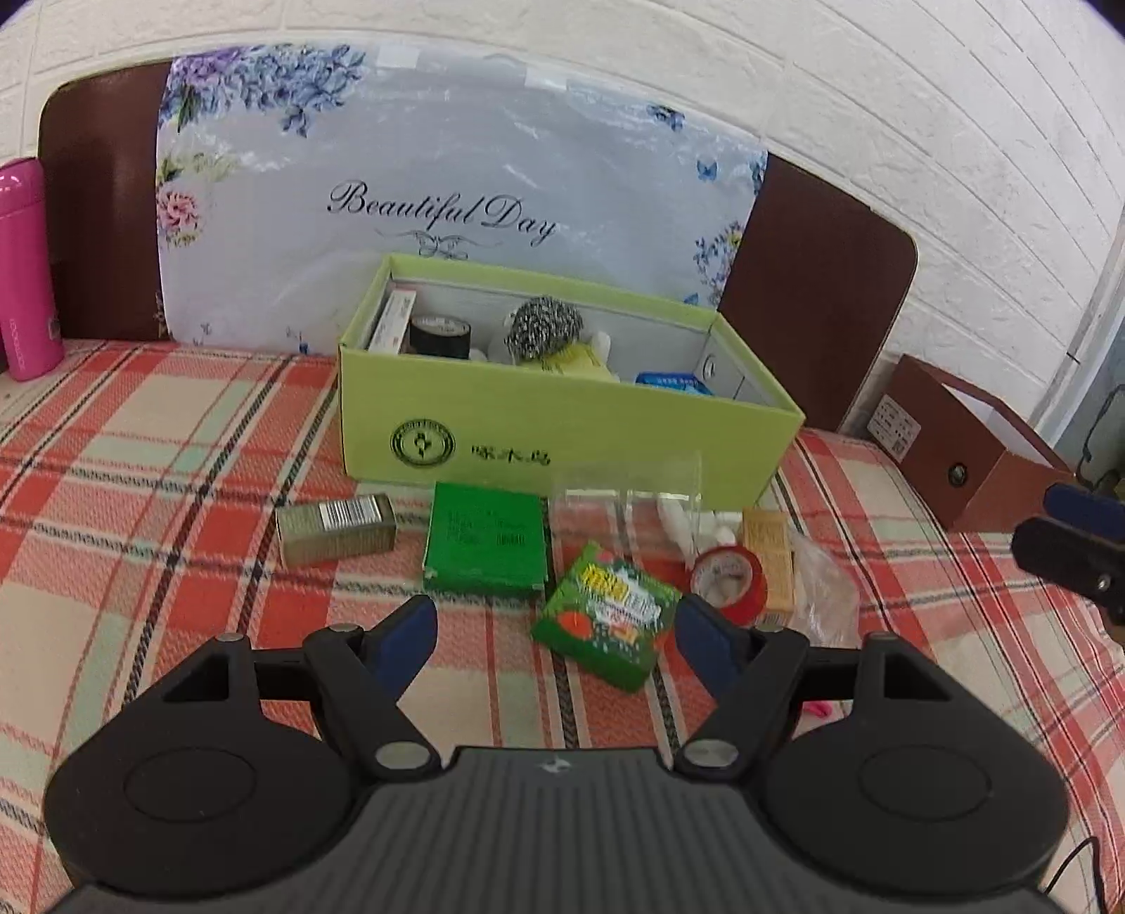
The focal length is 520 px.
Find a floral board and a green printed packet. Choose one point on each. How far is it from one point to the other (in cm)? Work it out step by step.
Floral board: pixel (451, 197), depth ≈ 33.8 cm
Green printed packet: pixel (609, 616), depth ≈ 24.6 cm
Offset in the image plane ≈ 28.9 cm
Depth offset = 33.8 − 24.6 = 9.2 cm
Straight-line distance = √(offset in the image plane² + depth offset²) = √(28.9² + 9.2²) = 30.3 cm
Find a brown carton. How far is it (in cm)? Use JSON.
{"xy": [978, 458], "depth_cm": 38.5}
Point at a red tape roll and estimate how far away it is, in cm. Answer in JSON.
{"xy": [730, 582], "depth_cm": 26.7}
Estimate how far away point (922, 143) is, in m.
0.340
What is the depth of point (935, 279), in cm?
44.1
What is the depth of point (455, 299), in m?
0.382
